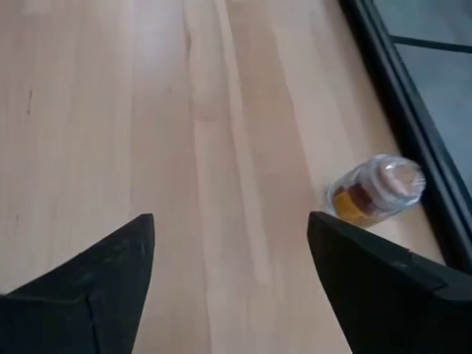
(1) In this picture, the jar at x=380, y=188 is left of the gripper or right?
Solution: Aligning the TCP with the jar at x=380, y=188 requires a shift to the right.
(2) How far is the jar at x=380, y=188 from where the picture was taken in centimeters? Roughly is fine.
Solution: The distance between the camera and the jar at x=380, y=188 comes out to 21 centimetres.
